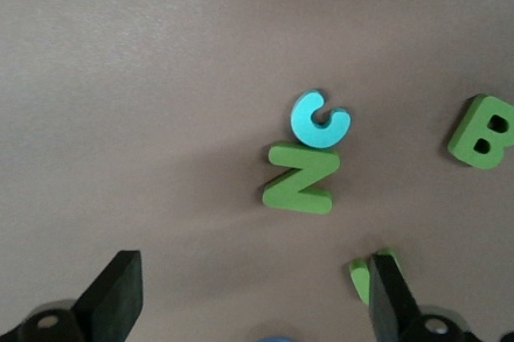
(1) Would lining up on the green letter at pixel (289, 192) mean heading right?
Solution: yes
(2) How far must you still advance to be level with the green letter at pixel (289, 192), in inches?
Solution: 1.7in more.
